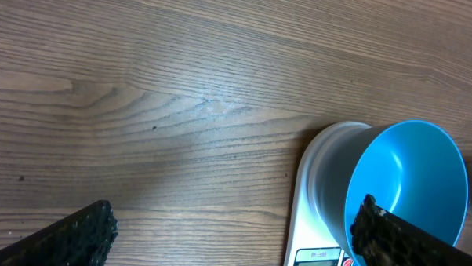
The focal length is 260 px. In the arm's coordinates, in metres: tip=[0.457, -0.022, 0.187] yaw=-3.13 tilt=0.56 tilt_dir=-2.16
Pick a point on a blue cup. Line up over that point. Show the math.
Blue cup: at (398, 162)
Where the gripper would land: (179, 155)
Offset right in the image ~ 0.265 m
Offset up in the image ~ -0.011 m
Image right, in the arm's axes = (cos(yaw), sin(yaw)) = (cos(-3.13), sin(-3.13)) = (-1.000, -0.012)
Image up, in the arm's axes = (-sin(yaw), cos(yaw)) = (0.012, -1.000)
Move = offset right * image right + offset up * image up = 0.265 * (-1.000, -0.012) + (-0.011) * (0.012, -1.000) = (-0.265, 0.008) m
New position = tip + move = (0.457, -0.022) + (-0.265, 0.008) = (0.192, -0.014) m
Distance to move = sqrt((-0.265)**2 + 0.008**2) = 0.265 m
Already lined up (within 0.02 m)? 0.265 >= 0.02, so no
